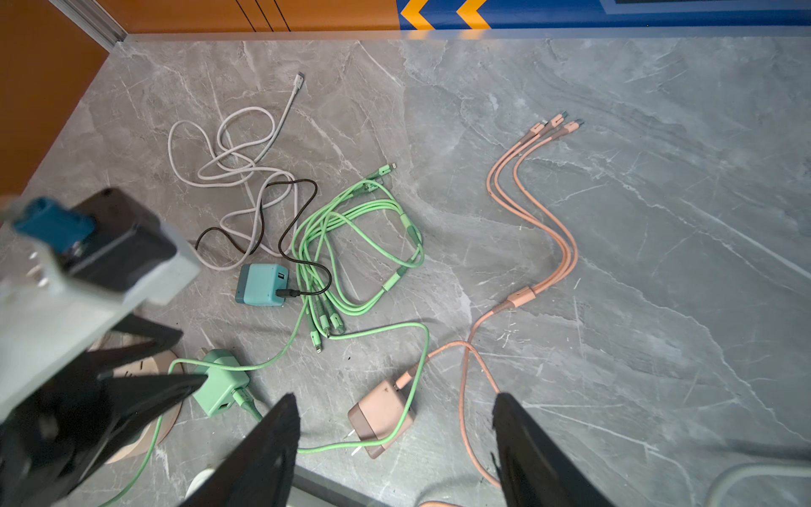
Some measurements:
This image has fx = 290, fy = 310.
Operator: Planning a pinch grasp: is the teal cube charger at column 263, row 279 narrower than the 2 centimetres finger gap?
Robot: no
Operator: Please determine how far apart the small sage-green cube-shaped charger plug at column 215, row 395 and the teal cube charger at column 263, row 279 are. Tell me briefly.
Robot: Approximately 11.1 centimetres.
Operator: What's the depth to the small sage-green cube-shaped charger plug at column 215, row 395? Tell me briefly.
Robot: 27.5 centimetres from the camera.
Operator: If I'm looking through this camera, how far away is the teal cube charger at column 263, row 279? Tell me briefly.
Robot: Depth: 30.2 centimetres.
